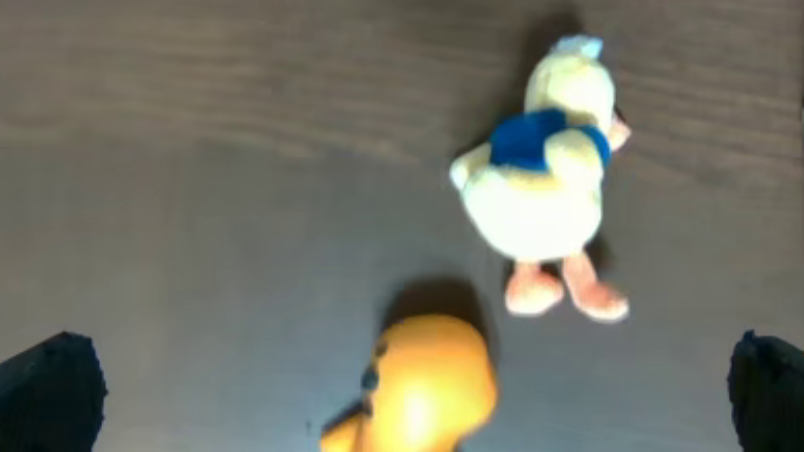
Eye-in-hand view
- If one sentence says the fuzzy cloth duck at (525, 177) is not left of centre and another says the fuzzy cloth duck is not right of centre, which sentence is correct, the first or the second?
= the first
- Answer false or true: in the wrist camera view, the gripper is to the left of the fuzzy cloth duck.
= true
